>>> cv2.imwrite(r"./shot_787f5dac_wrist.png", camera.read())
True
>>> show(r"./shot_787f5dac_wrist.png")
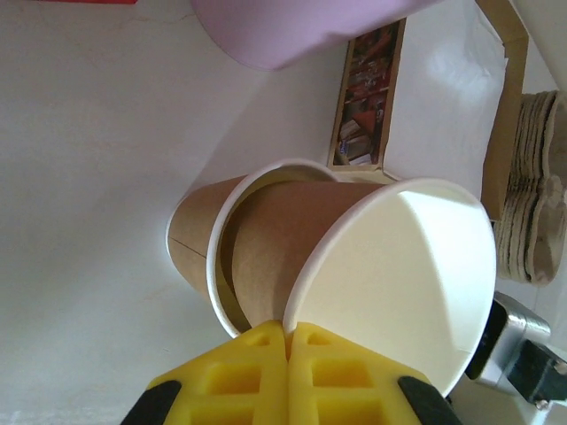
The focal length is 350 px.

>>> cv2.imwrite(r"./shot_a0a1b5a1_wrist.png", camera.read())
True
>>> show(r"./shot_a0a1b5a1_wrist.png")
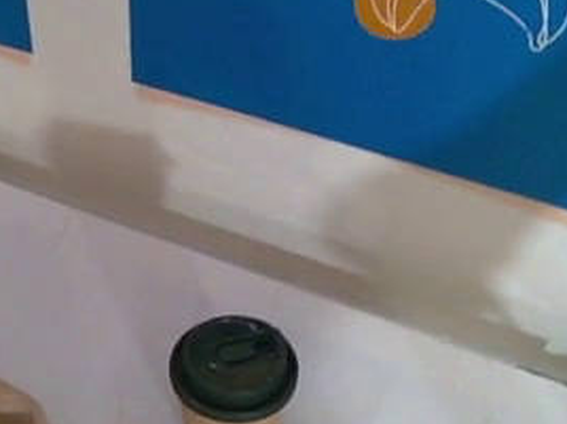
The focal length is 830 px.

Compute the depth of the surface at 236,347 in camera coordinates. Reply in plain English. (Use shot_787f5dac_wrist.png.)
The camera is 77mm from the surface at 236,347.
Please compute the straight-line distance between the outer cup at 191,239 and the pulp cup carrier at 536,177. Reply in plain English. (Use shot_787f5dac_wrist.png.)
About 382mm.
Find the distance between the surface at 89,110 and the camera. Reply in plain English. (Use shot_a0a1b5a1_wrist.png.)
That's 821mm.
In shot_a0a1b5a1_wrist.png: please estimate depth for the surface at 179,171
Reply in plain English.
821mm from the camera.
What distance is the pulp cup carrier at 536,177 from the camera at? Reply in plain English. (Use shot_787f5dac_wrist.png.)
It's about 371mm away.
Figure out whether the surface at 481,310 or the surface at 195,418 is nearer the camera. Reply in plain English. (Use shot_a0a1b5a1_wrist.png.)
The surface at 195,418 is closer to the camera.
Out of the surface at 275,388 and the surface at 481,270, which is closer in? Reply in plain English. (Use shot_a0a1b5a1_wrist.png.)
Should be the surface at 275,388.
